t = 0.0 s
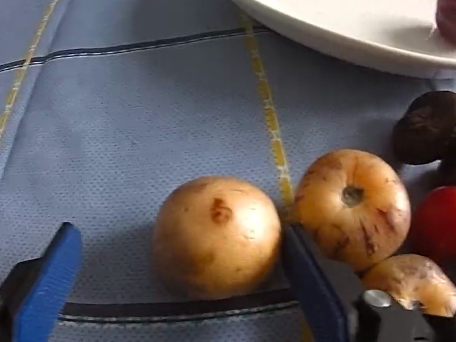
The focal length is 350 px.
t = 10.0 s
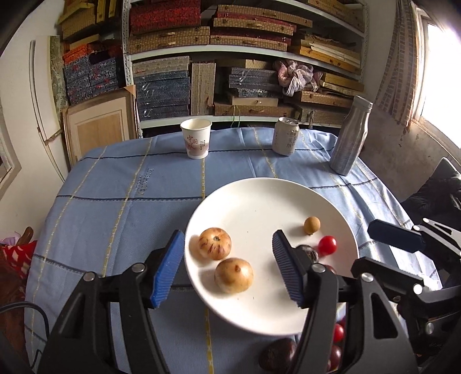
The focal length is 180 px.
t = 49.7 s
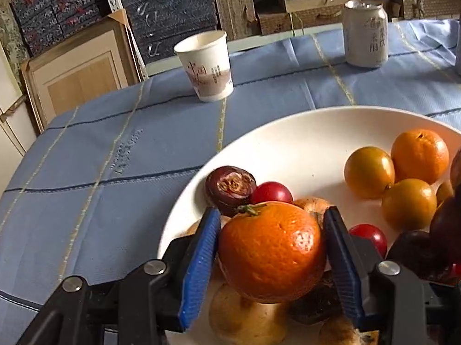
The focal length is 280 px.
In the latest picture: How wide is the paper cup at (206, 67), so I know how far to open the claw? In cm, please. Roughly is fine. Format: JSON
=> {"estimate_cm": 6}
